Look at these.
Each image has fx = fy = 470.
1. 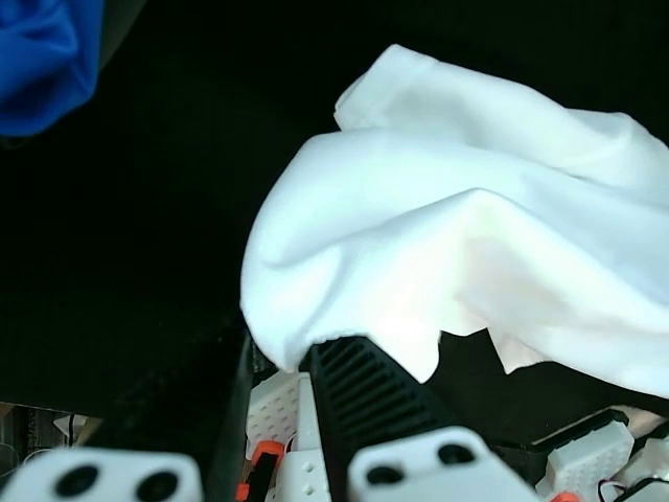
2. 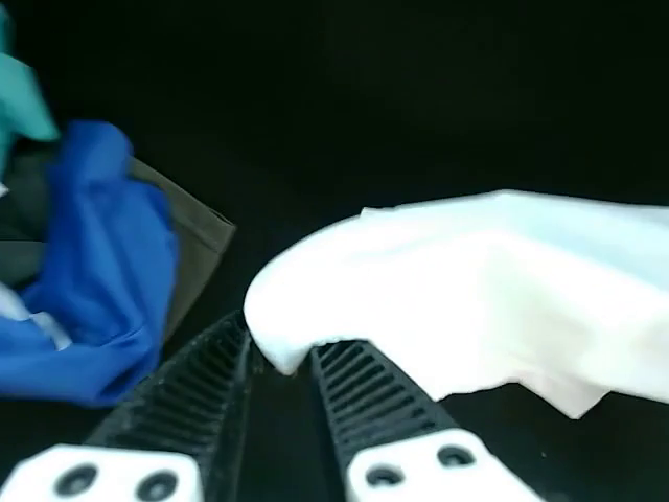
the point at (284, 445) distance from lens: 288 millimetres
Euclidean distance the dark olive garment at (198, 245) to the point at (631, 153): 270 millimetres
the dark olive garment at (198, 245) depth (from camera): 318 millimetres
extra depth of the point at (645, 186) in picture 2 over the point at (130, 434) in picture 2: 182 millimetres
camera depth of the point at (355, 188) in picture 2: 303 millimetres
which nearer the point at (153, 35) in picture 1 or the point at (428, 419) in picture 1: The point at (428, 419) in picture 1
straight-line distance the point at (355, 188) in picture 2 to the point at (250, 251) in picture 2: 81 millimetres
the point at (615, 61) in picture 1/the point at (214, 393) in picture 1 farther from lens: The point at (615, 61) in picture 1
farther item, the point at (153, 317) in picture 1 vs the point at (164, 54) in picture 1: The point at (153, 317) in picture 1
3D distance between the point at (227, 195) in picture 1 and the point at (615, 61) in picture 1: 189 millimetres
